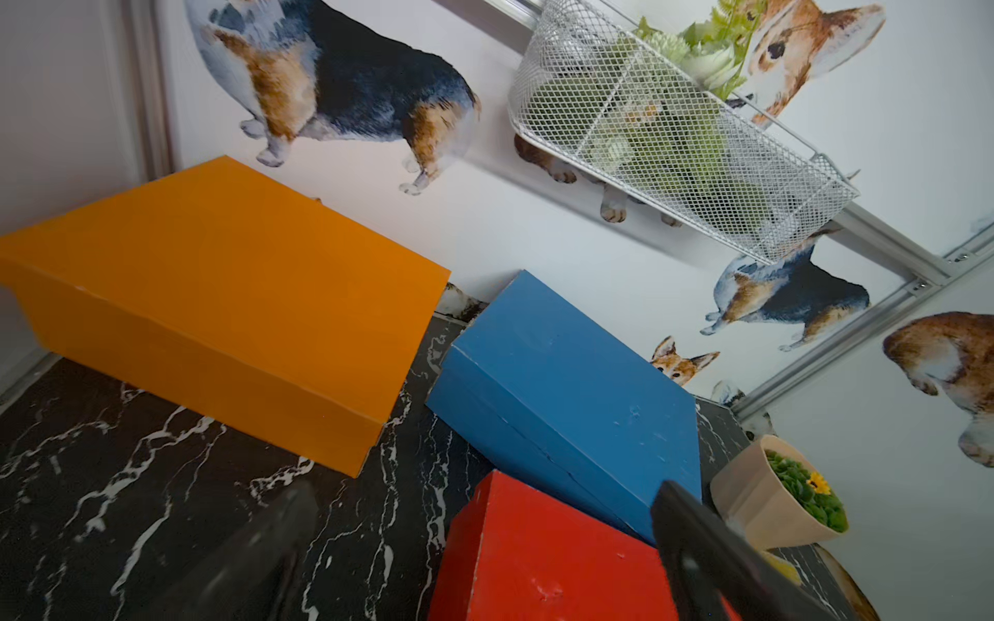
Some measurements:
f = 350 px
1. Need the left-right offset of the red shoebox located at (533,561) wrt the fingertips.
Right by 3.8 centimeters
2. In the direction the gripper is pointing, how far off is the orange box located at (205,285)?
23.2 centimeters
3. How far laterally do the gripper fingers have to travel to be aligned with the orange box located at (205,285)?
Left by 26.1 centimeters
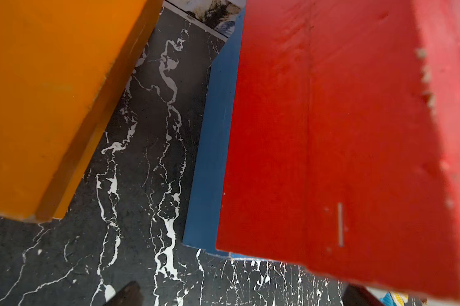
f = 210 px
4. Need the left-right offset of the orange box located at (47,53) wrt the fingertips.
Left by 10.1 centimeters
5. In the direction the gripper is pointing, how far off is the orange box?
5.9 centimeters
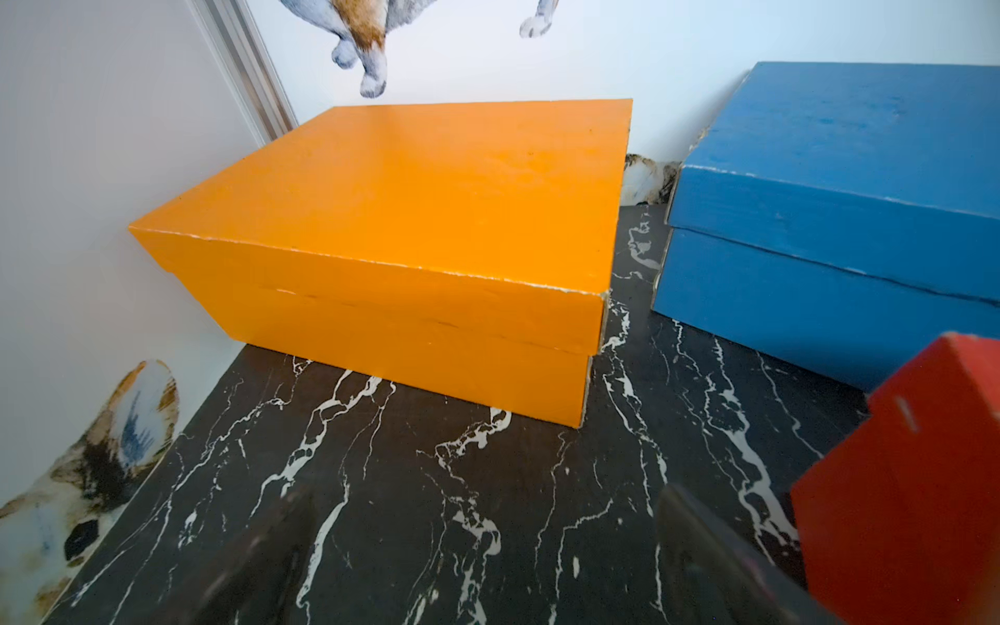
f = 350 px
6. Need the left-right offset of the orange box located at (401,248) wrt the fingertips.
Left by 4.8 centimeters
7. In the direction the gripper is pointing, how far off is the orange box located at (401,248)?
12.1 centimeters
